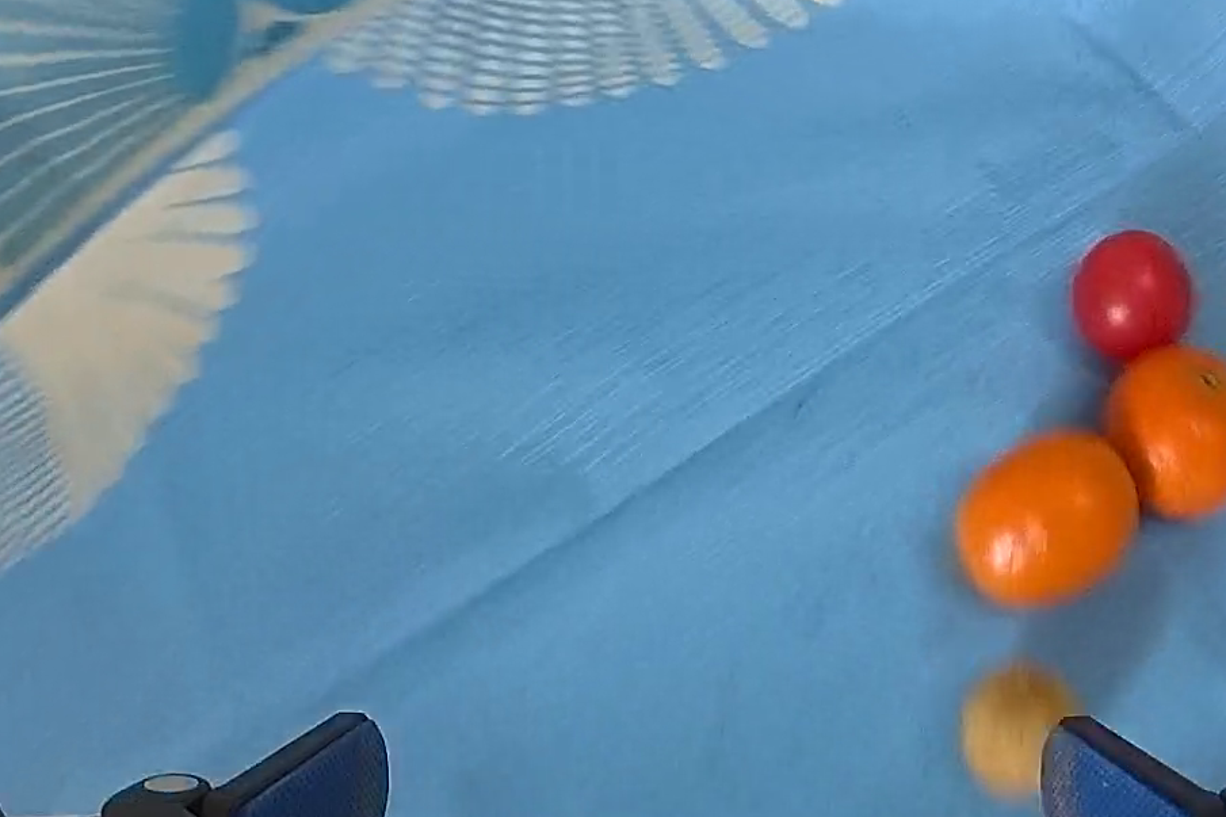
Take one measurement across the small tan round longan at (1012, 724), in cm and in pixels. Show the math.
Physical size ≈ 2.6 cm
Edges: (980, 783), (1044, 669)
Size in pixels = sqrt((1044 - 980)^2 + (783 - 669)^2) = 131 px
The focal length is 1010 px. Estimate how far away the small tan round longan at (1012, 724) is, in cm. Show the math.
Depth = focal length * physical size / size in pixels = 1010 * 2.6 / 131 = 20.0 cm
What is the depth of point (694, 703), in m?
0.22
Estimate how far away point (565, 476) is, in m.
0.25
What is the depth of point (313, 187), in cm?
31.1
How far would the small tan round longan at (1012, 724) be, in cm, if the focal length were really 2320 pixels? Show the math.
Depth = focal length * physical size / size in pixels = 2320 * 2.6 / 131 = 46.0 cm
